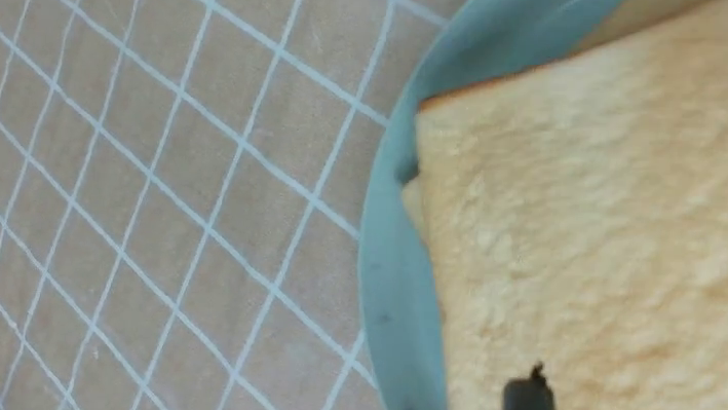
Prompt: Which is more close to camera, the surface at [408, 172] or the surface at [482, 169]?
A. the surface at [482, 169]
B. the surface at [408, 172]
Response: A. the surface at [482, 169]

Prompt: Let me know the depth of the surface at [157, 347].
A. 16 in
B. 11 in
Response: A. 16 in

Prompt: Say the depth of the surface at [565, 309].
A. 9 in
B. 19 in
Response: A. 9 in

Prompt: Given the surface at [671, 177] and the surface at [383, 66], return the one farther from the camera.
A. the surface at [671, 177]
B. the surface at [383, 66]
Response: B. the surface at [383, 66]

Prompt: Find the depth of the surface at [83, 393].
A. 27 in
B. 18 in
Response: B. 18 in

